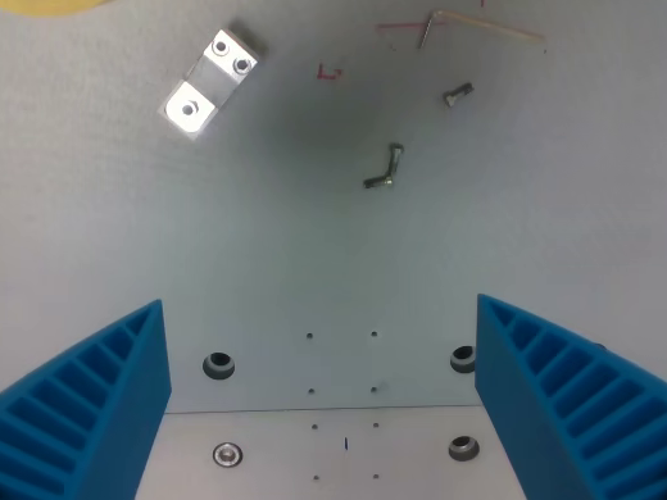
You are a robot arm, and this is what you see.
How far away from the viewer does the small shiny metal bracket at (209,82) sit (mm)?

Approximately 284 millimetres.

What's the distance to the point at (477,22) from the camera position (mm)?

Maybe 287 millimetres.

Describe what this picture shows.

A gripper with two ribbed blue fingers is above a grey surface with small holes, where a shiny metal piece, a few screws and a thin tan strip are lying.

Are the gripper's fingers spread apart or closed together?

The gripper's fingers are spread apart.

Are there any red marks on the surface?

Yes, there are some red marks near the top of the surface.

Estimate how far the surface at (316,191) lies from the point at (477,22) in the physical scene. Measure in mm.

Looks like 88 millimetres.

